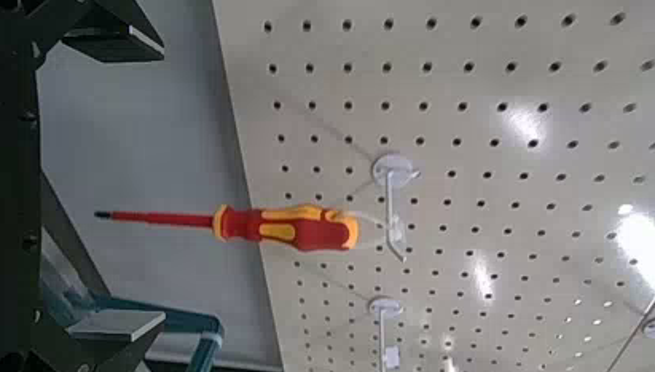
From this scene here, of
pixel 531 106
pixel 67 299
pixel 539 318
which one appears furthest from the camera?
pixel 539 318

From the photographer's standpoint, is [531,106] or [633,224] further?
[633,224]

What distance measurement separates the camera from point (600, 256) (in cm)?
31.2

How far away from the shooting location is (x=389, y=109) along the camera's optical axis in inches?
10.62

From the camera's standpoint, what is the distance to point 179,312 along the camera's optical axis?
0.916ft

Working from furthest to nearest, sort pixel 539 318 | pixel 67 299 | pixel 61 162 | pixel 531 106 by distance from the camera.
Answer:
pixel 61 162
pixel 539 318
pixel 67 299
pixel 531 106

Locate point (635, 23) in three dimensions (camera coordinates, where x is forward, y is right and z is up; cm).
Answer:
(21.7, 19.5, 10.4)

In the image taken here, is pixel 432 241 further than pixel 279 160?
Yes

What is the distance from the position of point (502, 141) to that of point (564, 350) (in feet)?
0.94

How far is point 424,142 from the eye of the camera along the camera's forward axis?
279mm

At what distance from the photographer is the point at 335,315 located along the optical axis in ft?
1.34

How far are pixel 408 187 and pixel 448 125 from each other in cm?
6.4

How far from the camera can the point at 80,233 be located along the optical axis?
17.70 inches

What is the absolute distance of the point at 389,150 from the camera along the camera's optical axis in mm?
288

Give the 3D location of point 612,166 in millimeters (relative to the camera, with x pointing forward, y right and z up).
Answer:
(267, 225, 15)

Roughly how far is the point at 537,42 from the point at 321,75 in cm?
15.1

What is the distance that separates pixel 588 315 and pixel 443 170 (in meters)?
0.24

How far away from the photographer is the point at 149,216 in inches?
10.05

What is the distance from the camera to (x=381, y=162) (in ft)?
0.96

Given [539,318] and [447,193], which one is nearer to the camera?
[447,193]

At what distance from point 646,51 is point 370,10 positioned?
18.3 cm

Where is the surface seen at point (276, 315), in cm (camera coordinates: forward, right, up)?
(42.4, -6.2, -15.9)

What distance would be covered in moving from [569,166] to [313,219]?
8.31 inches
